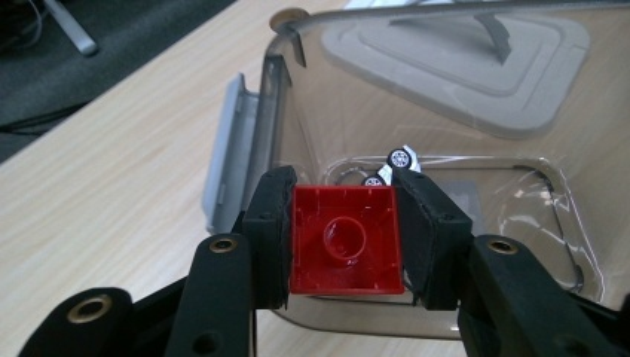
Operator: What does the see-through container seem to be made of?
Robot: Clear plastic
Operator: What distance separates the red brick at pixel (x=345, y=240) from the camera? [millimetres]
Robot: 96 mm.
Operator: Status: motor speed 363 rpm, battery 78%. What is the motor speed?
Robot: 363 rpm
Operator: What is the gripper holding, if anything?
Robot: It is holding a red, square block that looks like a toy brick.
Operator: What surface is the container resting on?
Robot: It is resting on a table with a light wood-grain top.
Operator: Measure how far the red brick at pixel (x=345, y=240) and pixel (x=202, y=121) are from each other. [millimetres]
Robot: 268 mm.
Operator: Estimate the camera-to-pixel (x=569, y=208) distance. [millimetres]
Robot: 247 mm.
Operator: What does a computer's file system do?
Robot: It organizes how files are stored and found on a storage drive.
